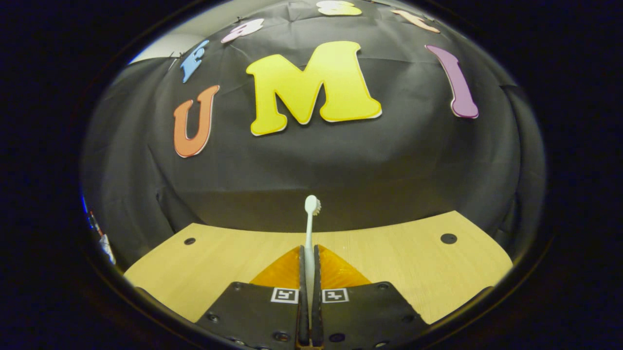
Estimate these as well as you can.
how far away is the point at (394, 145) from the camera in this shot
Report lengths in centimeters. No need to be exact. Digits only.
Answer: 32
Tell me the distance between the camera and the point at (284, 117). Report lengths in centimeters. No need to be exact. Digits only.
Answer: 34
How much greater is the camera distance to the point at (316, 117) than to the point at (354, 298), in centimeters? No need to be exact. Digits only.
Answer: 27
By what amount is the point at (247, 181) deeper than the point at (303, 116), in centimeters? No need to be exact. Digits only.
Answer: 8
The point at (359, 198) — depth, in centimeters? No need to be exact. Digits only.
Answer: 38
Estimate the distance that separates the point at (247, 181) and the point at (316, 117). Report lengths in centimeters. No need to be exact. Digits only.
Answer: 26
